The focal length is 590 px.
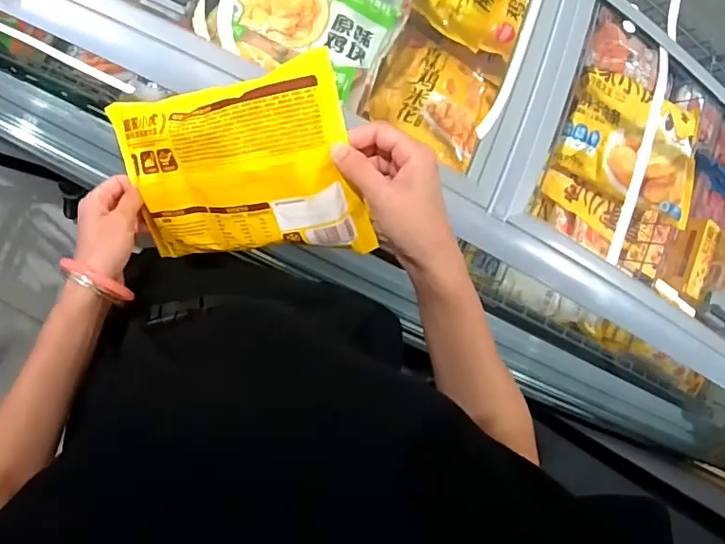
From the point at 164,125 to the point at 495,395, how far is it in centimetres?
33.8

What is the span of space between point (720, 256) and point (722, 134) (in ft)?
1.104

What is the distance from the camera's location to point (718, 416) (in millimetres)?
1073

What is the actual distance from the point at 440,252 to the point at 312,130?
0.416ft

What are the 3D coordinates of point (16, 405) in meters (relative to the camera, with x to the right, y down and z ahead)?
(-0.255, 0.112, 0.380)

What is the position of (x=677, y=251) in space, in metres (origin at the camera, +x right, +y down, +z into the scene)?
(0.676, -0.017, 1.111)

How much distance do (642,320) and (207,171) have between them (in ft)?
1.833

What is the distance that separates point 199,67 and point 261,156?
13.8 centimetres

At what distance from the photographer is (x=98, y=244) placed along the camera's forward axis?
0.438m

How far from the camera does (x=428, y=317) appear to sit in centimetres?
43.2

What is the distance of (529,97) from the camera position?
594mm

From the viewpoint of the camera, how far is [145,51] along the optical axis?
47.7cm

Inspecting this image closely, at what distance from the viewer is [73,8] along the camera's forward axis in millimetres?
457

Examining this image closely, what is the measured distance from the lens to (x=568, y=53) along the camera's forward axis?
1.984 feet

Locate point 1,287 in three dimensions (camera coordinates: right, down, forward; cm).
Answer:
(-87.7, 6.2, 123.9)

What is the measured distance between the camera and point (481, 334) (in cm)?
42.8

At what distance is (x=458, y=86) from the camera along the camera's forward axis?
3.307 feet
